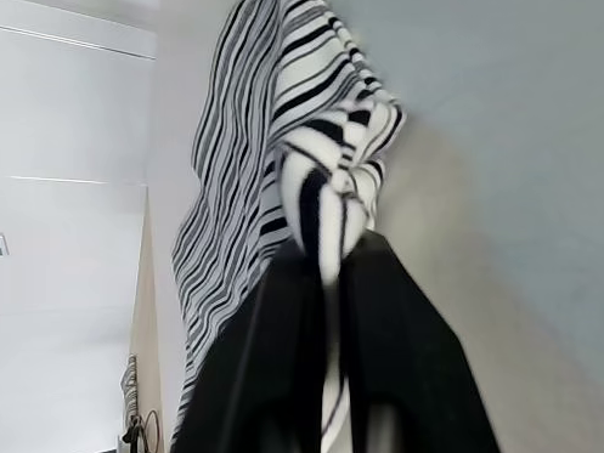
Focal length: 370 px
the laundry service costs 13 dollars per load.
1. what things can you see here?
striped fabric, a black gripper, a pale surface, white panels on the left, a dark cable
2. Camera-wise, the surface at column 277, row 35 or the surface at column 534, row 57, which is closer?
The surface at column 534, row 57
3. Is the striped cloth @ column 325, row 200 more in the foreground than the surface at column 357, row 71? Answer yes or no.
Yes
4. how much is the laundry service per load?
13 dollars
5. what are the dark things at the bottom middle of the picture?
black gripper fingers
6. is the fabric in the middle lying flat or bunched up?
it's bunched up where the gripper is.
